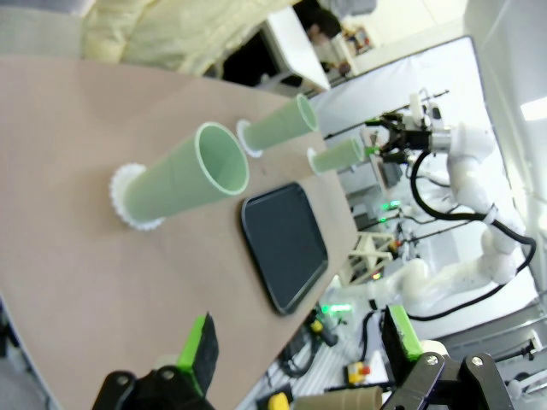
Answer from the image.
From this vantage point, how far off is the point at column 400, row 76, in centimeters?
278.6
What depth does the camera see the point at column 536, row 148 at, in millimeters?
2612
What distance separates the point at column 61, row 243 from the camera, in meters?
0.298
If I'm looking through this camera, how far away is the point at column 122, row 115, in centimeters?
42.6
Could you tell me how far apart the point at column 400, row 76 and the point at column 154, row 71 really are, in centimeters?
294.3
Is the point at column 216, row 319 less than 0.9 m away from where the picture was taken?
yep
